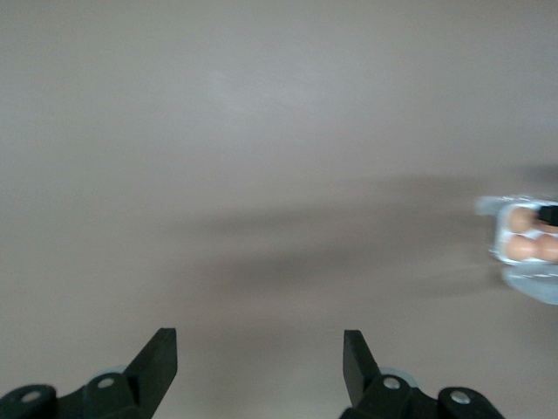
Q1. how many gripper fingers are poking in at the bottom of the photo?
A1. there are two gripper fingers.

Q2. Please report the distance between the lens and the box at (522, 243).
A2. 52.0 cm

Q3. What depth would a depth sensor at the camera report for the point at (540, 34)?
A3. 50.3 cm

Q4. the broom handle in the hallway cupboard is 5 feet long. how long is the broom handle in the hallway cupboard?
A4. 5 feet

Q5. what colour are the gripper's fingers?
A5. black

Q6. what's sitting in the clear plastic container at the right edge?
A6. some round, egg-like things are sitting in the container.

Q7. Guess how far the point at (235, 200) is from the lens.
A7. 53.9 cm

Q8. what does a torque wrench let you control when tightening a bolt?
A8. it lets you control how much twisting force you put on the bolt.

Q9. How far is the point at (421, 280) from me, looking through this camera?
A9. 57.6 cm

